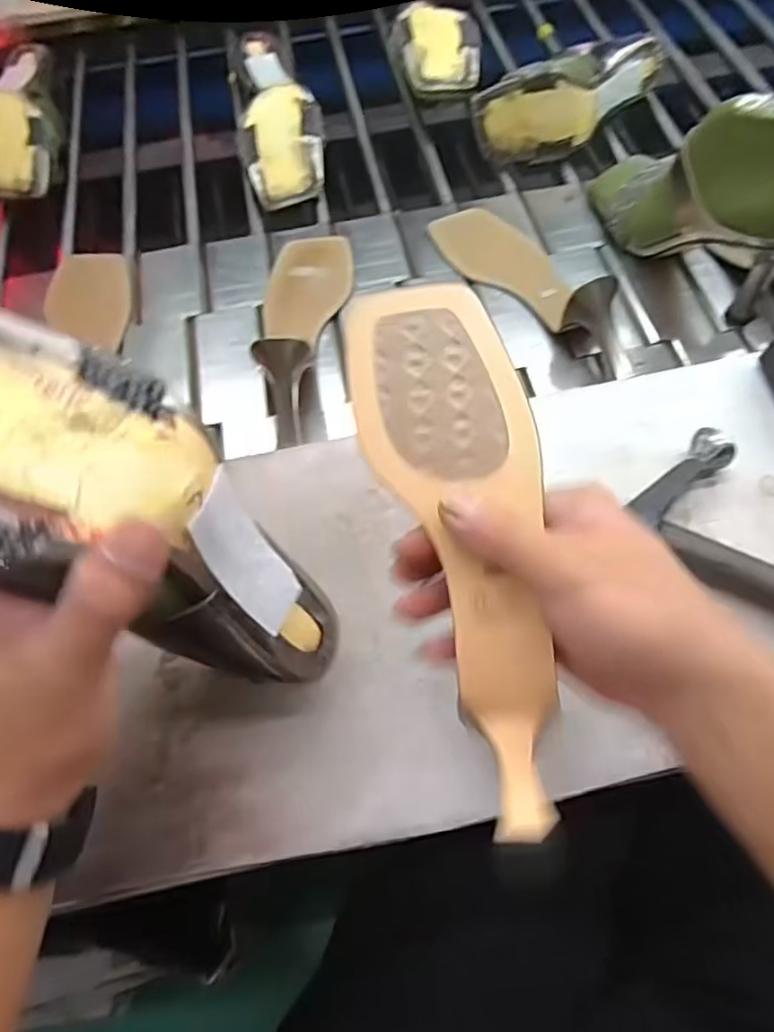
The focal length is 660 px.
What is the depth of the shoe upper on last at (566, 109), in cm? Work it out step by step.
Opposite edges: (475, 134), (662, 59)
Physical size ~ 20.6 cm
Size in the image = sqrt((662 - 475)**2 + (134 - 59)**2) = 201 px
Depth = focal length * physical size / size in the image = 660 * 20.6 / 201 = 67.6 cm
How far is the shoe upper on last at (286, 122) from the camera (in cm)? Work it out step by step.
Opposite edges: (267, 32), (272, 213)
Physical size ~ 18.5 cm
Size in the image = sqrt((272 - 267)**2 + (213 - 32)**2) = 181 px
Depth = focal length * physical size / size in the image = 660 * 18.5 / 181 = 67.5 cm
